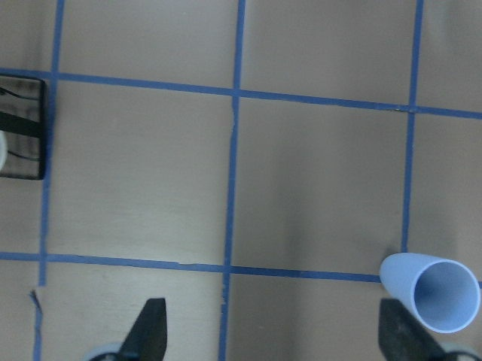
### Where does the cup at 437,289 sit, left or right, with respect to the gripper?
Right

### Estimate how far from the lens the cup at 437,289 is. No need to be exact.
46 centimetres

